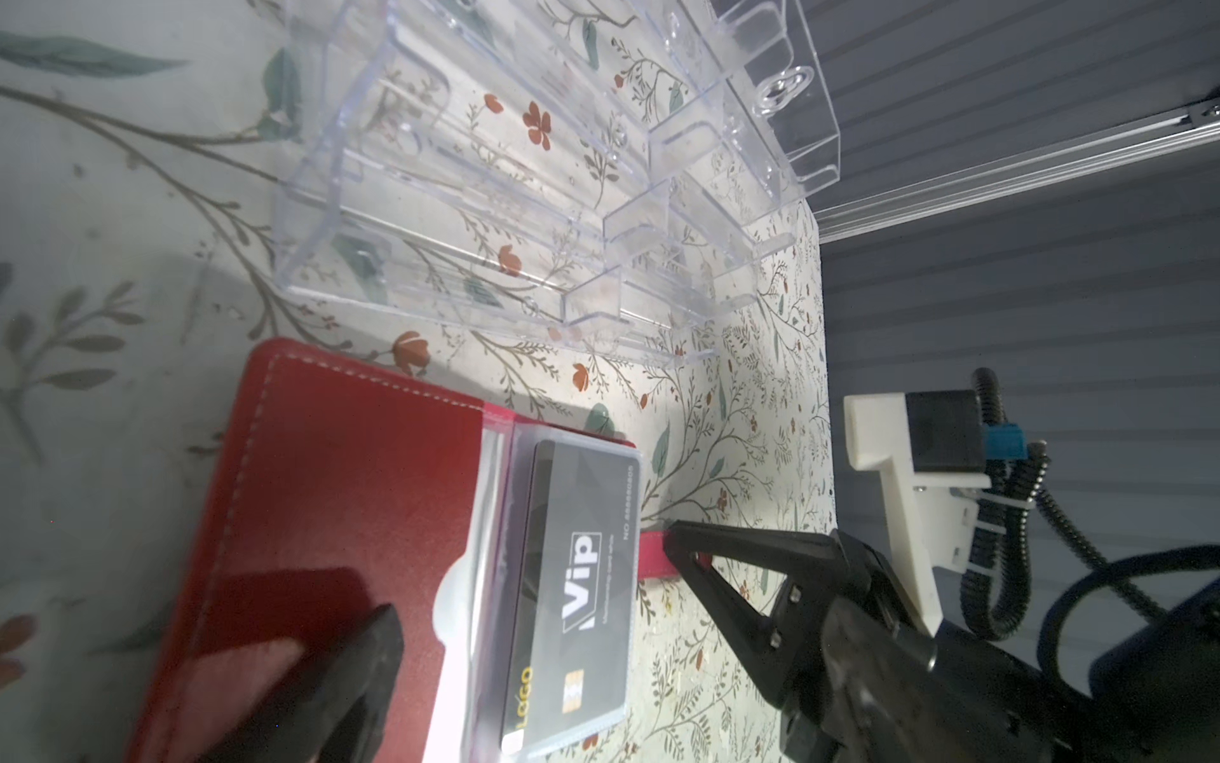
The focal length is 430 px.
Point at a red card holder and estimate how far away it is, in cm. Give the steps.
Pixel: (340, 496)
Endpoints: (194, 546), (432, 616)
Span in the image = sqrt((432 - 194)**2 + (616 - 546)**2) = 248 px
Actual span ~ 4.9 cm
Distance from the camera = focal length * actual span / span in the image = 430 * 4.9 / 248 = 8.5 cm
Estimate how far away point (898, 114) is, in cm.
52.2
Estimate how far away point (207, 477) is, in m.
0.09
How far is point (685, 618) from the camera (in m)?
0.25
